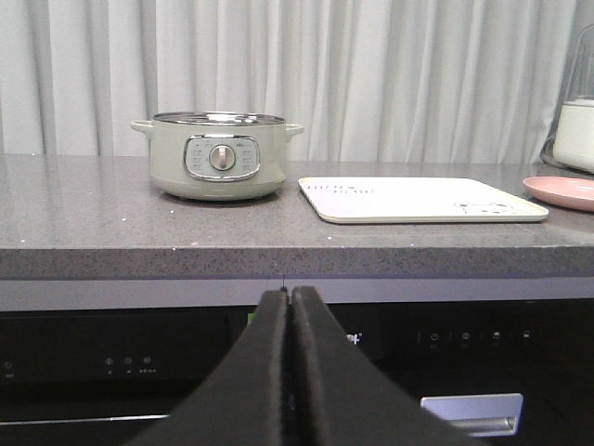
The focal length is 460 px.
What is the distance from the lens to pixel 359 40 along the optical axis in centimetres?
112.9

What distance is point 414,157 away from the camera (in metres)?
1.223

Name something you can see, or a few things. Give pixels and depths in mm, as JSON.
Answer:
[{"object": "tray", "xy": [422, 197], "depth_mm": 847}]

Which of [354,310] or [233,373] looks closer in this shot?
[233,373]

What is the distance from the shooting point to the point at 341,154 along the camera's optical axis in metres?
1.206

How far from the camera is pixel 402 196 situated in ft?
2.767

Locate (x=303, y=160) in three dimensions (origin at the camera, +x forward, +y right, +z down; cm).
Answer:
(120.2, 5.2, -11.8)

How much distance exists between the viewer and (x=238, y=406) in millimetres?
68

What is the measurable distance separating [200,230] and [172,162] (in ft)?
0.512

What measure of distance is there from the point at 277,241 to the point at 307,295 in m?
0.489

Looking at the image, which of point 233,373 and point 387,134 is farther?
point 387,134

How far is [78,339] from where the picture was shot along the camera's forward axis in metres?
0.595

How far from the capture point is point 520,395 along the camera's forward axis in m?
0.696

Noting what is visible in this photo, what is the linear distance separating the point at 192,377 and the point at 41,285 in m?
0.229

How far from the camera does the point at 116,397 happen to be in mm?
624

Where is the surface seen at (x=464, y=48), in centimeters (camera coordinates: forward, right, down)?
(116.0, 45.4, -39.4)

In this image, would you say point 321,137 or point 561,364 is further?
point 321,137

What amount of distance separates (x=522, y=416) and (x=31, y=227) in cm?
76.9
